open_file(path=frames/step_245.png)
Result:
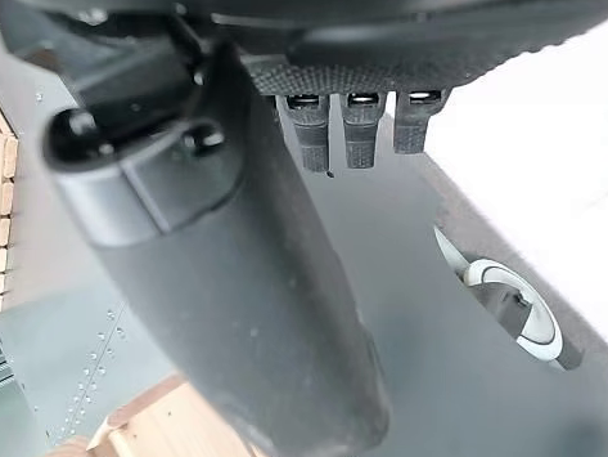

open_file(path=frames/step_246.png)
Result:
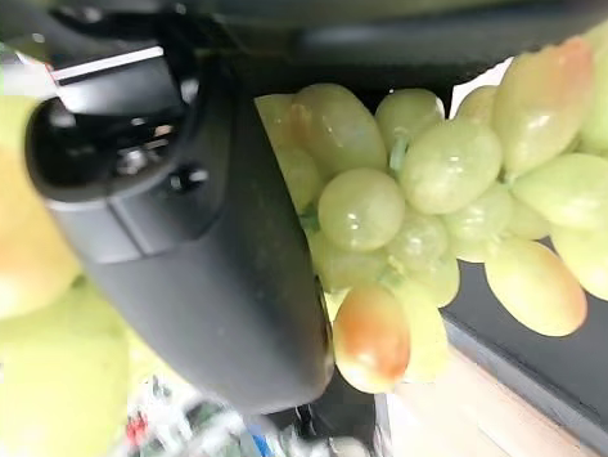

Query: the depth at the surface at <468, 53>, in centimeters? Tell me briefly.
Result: Somewhere near 6.0 centimetres.
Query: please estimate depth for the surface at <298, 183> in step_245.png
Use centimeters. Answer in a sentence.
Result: Its depth is about 6.8 centimetres.
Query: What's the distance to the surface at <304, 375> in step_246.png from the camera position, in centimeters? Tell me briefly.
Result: Roughly 10.1 centimetres.
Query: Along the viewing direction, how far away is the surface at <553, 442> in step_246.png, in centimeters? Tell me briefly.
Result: 48.5 centimetres.
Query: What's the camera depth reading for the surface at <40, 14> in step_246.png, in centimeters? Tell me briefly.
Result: Close to 4.8 centimetres.
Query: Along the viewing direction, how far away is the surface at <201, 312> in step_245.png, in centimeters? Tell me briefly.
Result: 5.9 centimetres from the camera.
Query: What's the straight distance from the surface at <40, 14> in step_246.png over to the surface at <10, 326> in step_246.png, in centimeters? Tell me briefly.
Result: ~7.2 centimetres
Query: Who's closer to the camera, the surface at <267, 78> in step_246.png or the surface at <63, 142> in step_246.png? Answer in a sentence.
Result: The surface at <63, 142> in step_246.png is nearer the lens.
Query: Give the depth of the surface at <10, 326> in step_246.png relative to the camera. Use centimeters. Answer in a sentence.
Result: Its depth is about 8.9 centimetres.
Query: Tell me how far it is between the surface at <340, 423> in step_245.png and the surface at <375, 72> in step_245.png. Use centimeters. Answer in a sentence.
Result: I'd say 7.1 centimetres.
